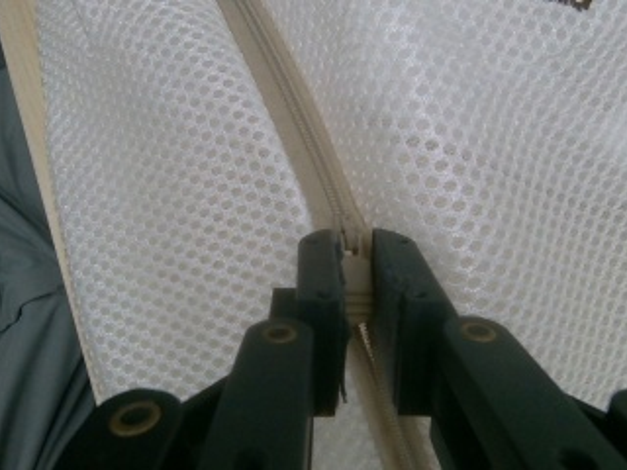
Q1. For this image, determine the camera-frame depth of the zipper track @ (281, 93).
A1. 0.109m.

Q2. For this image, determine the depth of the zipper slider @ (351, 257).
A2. 0.096m.

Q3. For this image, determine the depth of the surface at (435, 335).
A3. 0.072m.

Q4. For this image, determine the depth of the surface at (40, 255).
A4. 0.226m.

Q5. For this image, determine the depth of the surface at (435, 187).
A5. 0.121m.

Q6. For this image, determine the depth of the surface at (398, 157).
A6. 0.121m.

